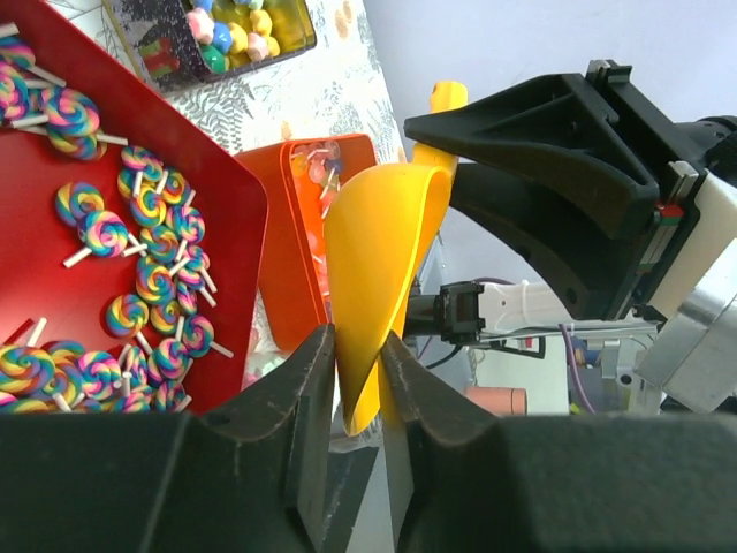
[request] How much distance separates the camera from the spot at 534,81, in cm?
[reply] 21.8cm
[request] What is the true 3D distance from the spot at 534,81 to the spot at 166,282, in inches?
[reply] 9.5in
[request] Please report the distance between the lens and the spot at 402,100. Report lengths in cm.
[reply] 77.2cm
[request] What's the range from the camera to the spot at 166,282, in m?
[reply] 0.287m
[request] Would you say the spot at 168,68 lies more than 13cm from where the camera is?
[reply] yes
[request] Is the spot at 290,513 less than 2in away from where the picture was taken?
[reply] no
